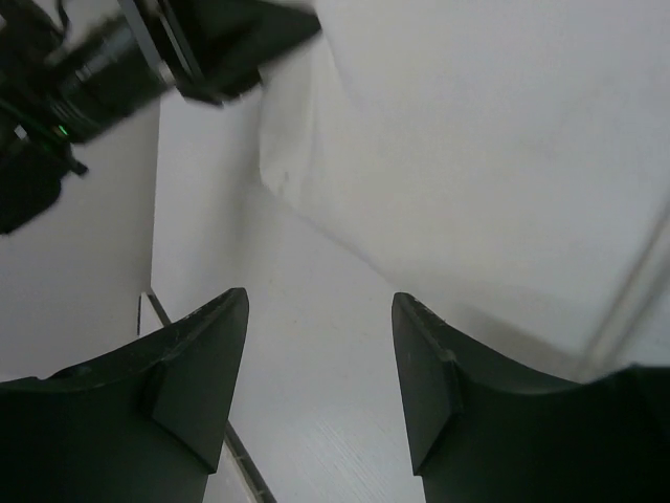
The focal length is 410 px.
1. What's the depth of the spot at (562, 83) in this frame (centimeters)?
17.1
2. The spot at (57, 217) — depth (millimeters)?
687
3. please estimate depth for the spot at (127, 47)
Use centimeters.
26.7
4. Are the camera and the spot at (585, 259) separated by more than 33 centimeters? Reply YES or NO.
NO
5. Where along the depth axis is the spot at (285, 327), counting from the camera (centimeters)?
37.1
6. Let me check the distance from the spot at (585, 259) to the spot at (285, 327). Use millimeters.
260
